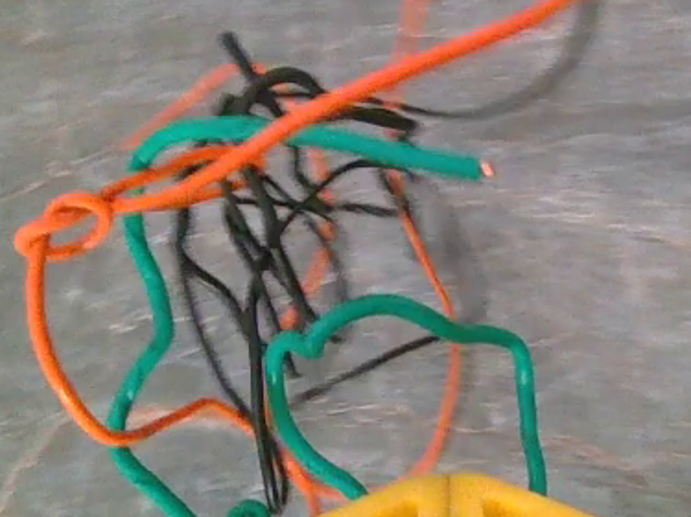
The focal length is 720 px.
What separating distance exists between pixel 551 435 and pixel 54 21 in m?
0.258

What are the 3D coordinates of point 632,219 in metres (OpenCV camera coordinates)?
(0.070, -0.009, 0.168)

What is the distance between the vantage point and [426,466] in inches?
7.16

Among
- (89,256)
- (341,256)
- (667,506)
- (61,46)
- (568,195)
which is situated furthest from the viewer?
(61,46)

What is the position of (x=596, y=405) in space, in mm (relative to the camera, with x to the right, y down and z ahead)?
(59, 35, 163)

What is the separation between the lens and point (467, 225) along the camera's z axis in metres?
0.191

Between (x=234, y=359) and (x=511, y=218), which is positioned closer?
(x=511, y=218)

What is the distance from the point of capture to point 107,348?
24.8 cm

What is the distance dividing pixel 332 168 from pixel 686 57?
0.342 ft

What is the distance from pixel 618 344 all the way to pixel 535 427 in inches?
1.09

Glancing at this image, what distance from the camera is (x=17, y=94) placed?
30.8cm

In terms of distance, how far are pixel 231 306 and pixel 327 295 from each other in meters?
0.031

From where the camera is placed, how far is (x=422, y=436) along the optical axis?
184 mm

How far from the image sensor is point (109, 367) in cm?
24.6

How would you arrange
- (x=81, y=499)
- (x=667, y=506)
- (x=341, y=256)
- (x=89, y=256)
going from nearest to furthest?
1. (x=667, y=506)
2. (x=341, y=256)
3. (x=81, y=499)
4. (x=89, y=256)

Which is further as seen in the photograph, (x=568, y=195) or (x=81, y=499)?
(x=81, y=499)

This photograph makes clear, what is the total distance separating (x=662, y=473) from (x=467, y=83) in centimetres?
11.5

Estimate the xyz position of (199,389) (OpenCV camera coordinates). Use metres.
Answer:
(-0.043, 0.039, 0.225)

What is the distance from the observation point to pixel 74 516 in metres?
0.239

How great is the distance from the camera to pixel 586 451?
16.2 cm

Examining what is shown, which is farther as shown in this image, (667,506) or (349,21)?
(349,21)

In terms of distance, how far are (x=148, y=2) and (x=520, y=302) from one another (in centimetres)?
18.9

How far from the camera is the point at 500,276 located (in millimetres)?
183
